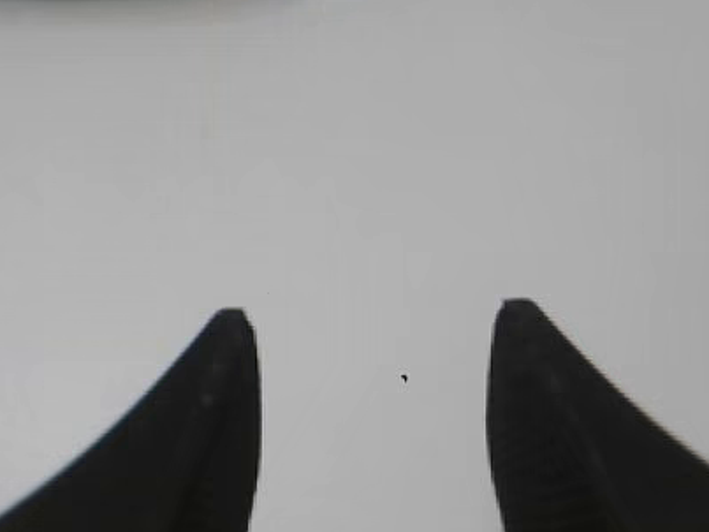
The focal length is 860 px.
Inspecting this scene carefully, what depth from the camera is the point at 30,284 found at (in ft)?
1.298

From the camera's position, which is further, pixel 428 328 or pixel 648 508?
pixel 428 328

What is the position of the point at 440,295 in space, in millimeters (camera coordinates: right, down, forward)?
(39, 13, 386)

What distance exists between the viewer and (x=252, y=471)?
118mm

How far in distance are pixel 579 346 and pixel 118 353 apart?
197 millimetres

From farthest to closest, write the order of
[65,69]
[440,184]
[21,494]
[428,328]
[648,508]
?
[65,69]
[440,184]
[428,328]
[21,494]
[648,508]

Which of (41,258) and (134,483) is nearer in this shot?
(134,483)

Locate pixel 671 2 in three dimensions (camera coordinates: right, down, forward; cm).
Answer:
(18.3, -15.2, 48.4)

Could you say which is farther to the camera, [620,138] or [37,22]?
[37,22]

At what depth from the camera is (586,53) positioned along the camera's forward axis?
0.464 metres

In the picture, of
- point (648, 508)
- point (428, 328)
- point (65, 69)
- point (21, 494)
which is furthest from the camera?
point (65, 69)

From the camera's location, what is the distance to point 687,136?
431mm

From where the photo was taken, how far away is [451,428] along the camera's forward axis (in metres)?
0.354

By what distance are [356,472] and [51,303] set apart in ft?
0.509

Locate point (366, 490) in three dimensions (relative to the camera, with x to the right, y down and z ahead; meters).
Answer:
(0.005, 0.086, 0.343)

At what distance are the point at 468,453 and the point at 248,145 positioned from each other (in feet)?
0.620

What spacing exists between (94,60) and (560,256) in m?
0.272

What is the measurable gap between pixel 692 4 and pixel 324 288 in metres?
0.278

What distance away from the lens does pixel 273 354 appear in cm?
37.3

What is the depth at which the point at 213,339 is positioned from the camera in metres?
0.108

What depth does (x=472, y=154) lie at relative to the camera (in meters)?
0.428

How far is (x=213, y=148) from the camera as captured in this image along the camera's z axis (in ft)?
1.429
